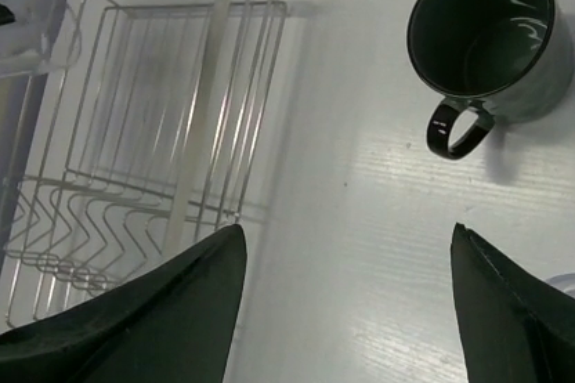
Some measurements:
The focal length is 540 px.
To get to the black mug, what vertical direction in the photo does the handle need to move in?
Up.
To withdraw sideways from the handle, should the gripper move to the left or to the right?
Left.
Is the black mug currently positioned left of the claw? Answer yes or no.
No.
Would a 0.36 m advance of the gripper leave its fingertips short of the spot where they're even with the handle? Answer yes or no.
No.
